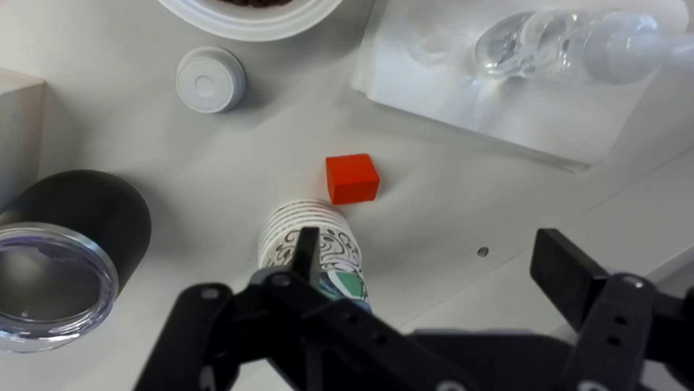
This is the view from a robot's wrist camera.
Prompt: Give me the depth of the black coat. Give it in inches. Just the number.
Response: black coat not found

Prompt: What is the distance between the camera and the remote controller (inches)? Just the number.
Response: remote controller not found

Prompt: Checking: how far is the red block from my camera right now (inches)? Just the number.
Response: 13.4

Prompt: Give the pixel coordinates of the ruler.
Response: not in view

